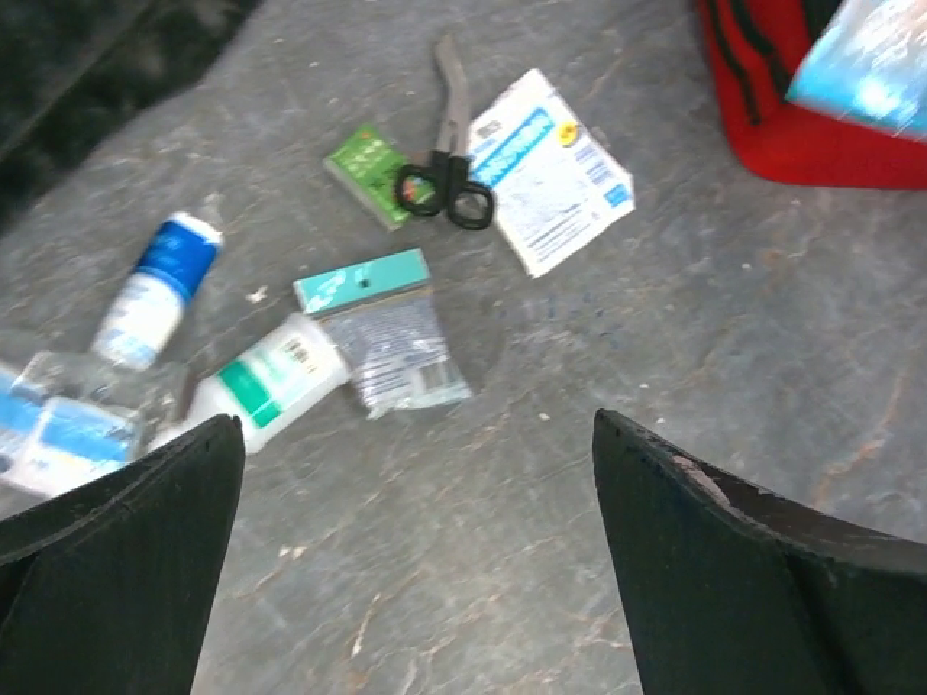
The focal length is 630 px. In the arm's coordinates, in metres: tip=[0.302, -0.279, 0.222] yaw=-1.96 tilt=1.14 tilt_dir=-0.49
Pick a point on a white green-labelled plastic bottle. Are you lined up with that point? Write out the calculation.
White green-labelled plastic bottle: pixel (288, 369)
Spot straight below the gripper: (337, 473)
Error right in the image ~ -0.029 m
Error up in the image ~ 0.047 m
Image right, in the arm's axes = (cos(yaw), sin(yaw)) = (cos(-1.96), sin(-1.96)) = (-0.379, -0.925)
Image up, in the arm's axes = (-sin(yaw), cos(yaw)) = (0.925, -0.379)
Move = error right * image right + error up * image up = -0.029 * (-0.379, -0.925) + 0.047 * (0.925, -0.379) = (0.054, 0.009) m
Target = tip + move = (0.302, -0.279) + (0.054, 0.009) = (0.356, -0.270) m
Distance to move = sqrt(0.054**2 + 0.009**2) = 0.055 m
Lined up (within 0.02 m)? 0.055 >= 0.02, so no
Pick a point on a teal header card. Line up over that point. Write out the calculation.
Teal header card: pixel (365, 281)
Spot straight below the gripper: (337, 473)
Error right in the image ~ 0.012 m
Error up in the image ~ 0.109 m
Image right, in the arm's axes = (cos(yaw), sin(yaw)) = (cos(-1.96), sin(-1.96)) = (-0.379, -0.925)
Image up, in the arm's axes = (-sin(yaw), cos(yaw)) = (0.925, -0.379)
Move = error right * image right + error up * image up = 0.012 * (-0.379, -0.925) + 0.109 * (0.925, -0.379) = (0.096, -0.052) m
Target = tip + move = (0.302, -0.279) + (0.096, -0.052) = (0.398, -0.331) m
Distance to move = sqrt(0.096**2 + (-0.052)**2) = 0.109 m
Lined up already (within 0.02 m)? 0.109 >= 0.02, so no
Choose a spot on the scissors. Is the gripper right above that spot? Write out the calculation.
Scissors: pixel (458, 194)
Spot straight below the gripper: (337, 473)
Error right in the image ~ 0.064 m
Error up in the image ~ 0.162 m
Image right, in the arm's axes = (cos(yaw), sin(yaw)) = (cos(-1.96), sin(-1.96)) = (-0.379, -0.925)
Image up, in the arm's axes = (-sin(yaw), cos(yaw)) = (0.925, -0.379)
Move = error right * image right + error up * image up = 0.064 * (-0.379, -0.925) + 0.162 * (0.925, -0.379) = (0.126, -0.121) m
Target = tip + move = (0.302, -0.279) + (0.126, -0.121) = (0.428, -0.400) m
Distance to move = sqrt(0.126**2 + (-0.121)**2) = 0.175 m
Lined up (within 0.02 m)? 0.175 >= 0.02, so no
